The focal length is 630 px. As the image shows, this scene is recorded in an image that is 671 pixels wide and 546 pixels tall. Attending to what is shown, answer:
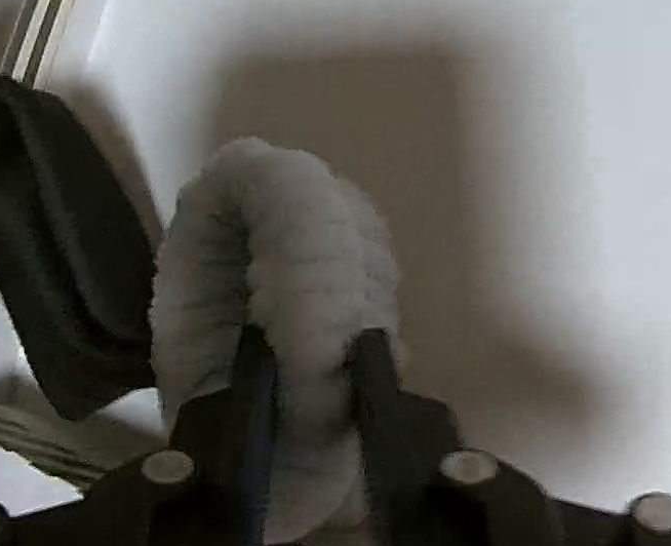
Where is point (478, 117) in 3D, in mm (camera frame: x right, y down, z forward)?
(36, -38, 149)

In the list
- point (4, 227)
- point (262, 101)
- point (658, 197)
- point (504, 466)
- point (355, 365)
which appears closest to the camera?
point (504, 466)

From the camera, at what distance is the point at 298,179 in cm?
12.4

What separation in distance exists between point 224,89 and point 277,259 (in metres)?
0.090

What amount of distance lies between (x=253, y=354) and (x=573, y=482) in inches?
3.02

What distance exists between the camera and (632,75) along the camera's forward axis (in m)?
0.134

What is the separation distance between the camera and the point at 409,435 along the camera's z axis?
8.9cm

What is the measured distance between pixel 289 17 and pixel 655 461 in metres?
0.157

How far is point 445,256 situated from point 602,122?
49mm

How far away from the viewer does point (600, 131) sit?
0.136m

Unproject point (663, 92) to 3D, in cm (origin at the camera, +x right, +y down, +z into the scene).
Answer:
(7.8, -4.0, 13.0)

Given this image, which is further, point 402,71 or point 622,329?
point 402,71

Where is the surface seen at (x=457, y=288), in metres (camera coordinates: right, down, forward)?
(0.028, 0.004, 0.146)

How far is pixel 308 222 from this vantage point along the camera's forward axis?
118mm

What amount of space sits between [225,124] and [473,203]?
80mm

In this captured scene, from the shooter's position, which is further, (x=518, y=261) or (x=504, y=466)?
(x=518, y=261)

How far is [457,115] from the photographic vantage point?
0.152 m

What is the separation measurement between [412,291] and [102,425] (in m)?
0.103

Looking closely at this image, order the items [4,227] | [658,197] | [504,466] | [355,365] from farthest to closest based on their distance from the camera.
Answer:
1. [4,227]
2. [658,197]
3. [355,365]
4. [504,466]

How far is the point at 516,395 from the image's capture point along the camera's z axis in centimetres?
13.6

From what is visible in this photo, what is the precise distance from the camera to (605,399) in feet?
0.418

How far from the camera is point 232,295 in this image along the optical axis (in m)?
0.135

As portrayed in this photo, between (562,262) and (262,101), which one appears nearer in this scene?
(562,262)
